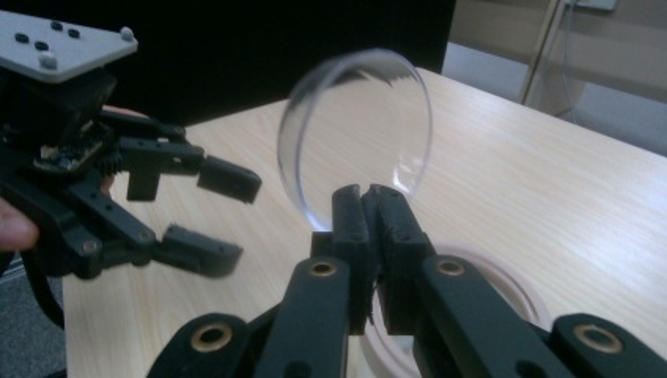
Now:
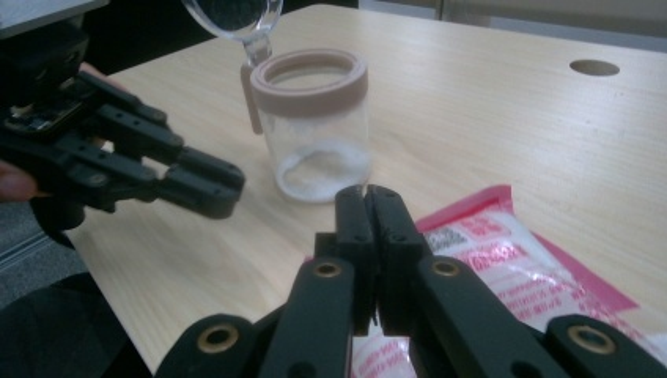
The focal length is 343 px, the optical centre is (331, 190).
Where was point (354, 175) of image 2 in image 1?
out of view
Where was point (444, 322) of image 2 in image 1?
on the gripper
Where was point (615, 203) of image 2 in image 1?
out of view
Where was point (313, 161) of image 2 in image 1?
out of view
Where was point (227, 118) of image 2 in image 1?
[297, 235]
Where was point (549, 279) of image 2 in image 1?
out of view
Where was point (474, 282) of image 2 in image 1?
on the gripper
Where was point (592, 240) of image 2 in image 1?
out of view
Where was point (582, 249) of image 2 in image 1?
out of view
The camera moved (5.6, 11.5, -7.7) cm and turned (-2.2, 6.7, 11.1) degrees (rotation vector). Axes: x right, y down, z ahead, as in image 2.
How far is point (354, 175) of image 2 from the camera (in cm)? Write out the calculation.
Same point in image 1: out of view, so can't triangulate
Depth ≈ 25.4 cm
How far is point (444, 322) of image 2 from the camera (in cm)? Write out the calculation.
Same point in image 1: it moves with the camera, so can't triangulate
Depth ≈ 5.7 cm
